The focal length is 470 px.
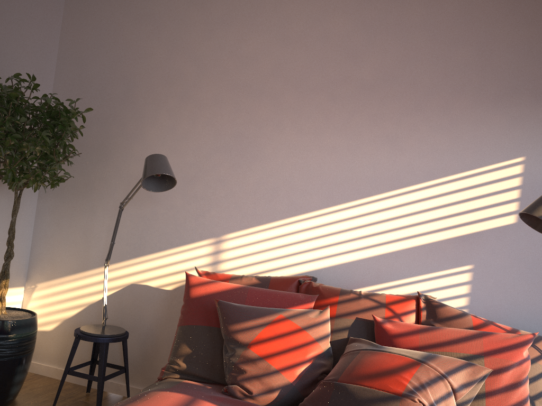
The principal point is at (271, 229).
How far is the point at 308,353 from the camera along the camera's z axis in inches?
85.6

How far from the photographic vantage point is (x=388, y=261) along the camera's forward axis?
2.82 metres

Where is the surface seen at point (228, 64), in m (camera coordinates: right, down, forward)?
(-0.28, -1.11, 3.17)

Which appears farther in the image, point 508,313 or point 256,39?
point 256,39

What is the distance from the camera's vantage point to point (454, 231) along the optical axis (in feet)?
8.93

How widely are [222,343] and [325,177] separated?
4.06ft

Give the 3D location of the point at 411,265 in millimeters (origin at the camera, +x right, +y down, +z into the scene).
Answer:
(833, 219, 2779)

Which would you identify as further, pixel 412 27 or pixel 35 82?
pixel 35 82

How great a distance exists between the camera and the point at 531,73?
8.70 feet

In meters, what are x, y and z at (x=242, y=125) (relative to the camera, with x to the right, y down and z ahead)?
(-0.19, -0.69, 3.12)

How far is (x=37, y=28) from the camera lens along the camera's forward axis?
3353mm

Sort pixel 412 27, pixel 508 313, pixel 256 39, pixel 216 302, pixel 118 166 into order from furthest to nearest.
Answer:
1. pixel 118 166
2. pixel 256 39
3. pixel 412 27
4. pixel 508 313
5. pixel 216 302

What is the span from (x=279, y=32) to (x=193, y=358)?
2.12m

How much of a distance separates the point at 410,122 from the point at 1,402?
2971 millimetres

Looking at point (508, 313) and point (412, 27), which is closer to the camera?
point (508, 313)

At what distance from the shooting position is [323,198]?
9.66 ft

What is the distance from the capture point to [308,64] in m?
3.01

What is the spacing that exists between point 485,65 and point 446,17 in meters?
0.37

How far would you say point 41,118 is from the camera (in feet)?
9.38

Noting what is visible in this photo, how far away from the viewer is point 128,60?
3.39m

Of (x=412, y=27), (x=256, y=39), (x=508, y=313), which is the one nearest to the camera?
(x=508, y=313)

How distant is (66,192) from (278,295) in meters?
1.93

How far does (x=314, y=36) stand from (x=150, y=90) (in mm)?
1205
